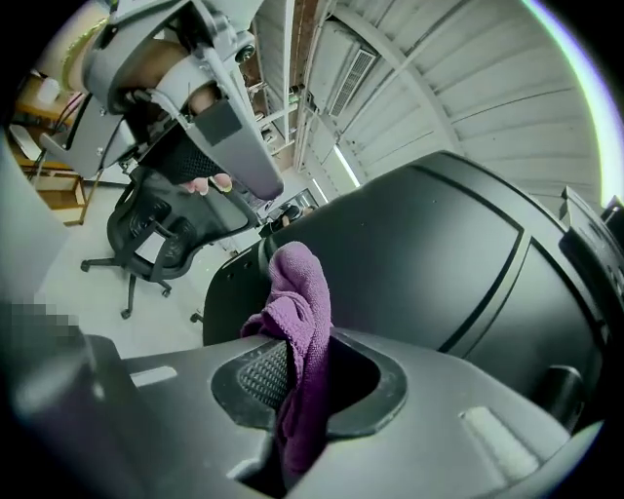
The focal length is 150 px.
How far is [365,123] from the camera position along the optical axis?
5.753 feet

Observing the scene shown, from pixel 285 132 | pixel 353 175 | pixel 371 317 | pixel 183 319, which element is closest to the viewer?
pixel 371 317

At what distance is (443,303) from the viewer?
0.107m

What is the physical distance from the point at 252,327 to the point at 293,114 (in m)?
3.873

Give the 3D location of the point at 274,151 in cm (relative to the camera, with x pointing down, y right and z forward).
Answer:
(-189.0, -72.0, 246.1)

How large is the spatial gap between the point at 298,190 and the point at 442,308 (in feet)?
16.008

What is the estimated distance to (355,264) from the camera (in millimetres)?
166

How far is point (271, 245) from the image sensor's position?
238 millimetres

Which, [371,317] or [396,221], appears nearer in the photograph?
[371,317]

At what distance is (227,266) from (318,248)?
0.161 meters

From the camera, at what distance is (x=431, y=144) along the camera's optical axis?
113.6 cm

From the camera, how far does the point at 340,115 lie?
2048 mm

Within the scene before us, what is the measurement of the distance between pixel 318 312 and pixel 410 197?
216mm

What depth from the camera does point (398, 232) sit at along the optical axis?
17.0 cm

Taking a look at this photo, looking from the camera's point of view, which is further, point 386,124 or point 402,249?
point 386,124

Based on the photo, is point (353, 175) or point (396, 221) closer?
point (396, 221)

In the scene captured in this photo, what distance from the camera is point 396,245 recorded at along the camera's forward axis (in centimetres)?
16.1

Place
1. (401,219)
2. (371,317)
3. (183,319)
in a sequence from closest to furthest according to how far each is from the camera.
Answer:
(371,317)
(401,219)
(183,319)

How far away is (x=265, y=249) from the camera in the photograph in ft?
0.750

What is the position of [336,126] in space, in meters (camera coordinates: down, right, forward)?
(-2.413, 0.476, 2.343)

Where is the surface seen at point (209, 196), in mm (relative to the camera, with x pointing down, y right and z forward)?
(-194, -369, 449)

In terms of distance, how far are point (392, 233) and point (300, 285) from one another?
13.5cm

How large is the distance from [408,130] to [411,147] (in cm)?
22.2
